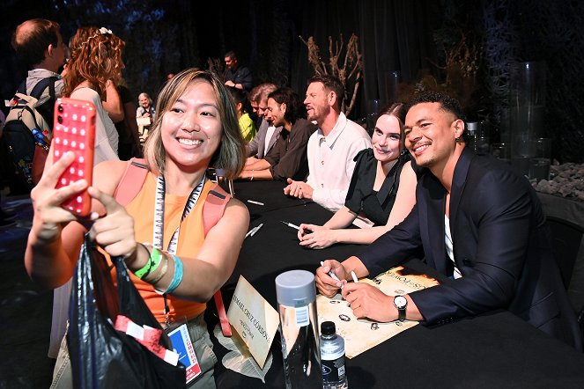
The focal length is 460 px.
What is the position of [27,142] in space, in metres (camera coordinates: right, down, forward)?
(-1.28, -0.25, 2.25)

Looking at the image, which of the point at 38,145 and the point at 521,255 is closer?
the point at 521,255

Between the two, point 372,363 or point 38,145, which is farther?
point 38,145

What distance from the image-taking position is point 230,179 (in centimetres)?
140

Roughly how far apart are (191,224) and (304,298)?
44cm

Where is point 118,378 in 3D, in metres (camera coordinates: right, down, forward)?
(-0.25, 0.27, 0.68)

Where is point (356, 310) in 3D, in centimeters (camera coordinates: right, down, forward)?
(17, 30, 120)

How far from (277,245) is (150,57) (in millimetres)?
9556

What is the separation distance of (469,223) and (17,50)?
2263 mm

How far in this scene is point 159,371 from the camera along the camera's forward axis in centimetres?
74

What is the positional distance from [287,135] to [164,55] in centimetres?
752

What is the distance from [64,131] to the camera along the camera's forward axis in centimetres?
70

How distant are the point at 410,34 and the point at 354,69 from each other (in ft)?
2.66

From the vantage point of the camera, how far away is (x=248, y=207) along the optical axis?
259cm

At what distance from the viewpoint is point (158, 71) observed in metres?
10.5

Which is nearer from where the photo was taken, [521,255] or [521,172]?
[521,255]

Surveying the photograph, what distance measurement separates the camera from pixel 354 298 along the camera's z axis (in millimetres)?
1237

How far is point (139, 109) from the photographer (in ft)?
26.7

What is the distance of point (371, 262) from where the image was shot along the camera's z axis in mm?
1515

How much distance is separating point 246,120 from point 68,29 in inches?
249

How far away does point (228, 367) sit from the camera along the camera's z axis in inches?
41.8

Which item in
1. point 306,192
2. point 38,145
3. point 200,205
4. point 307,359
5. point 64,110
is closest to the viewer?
point 64,110

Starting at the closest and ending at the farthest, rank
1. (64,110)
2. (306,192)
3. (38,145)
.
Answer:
(64,110), (38,145), (306,192)
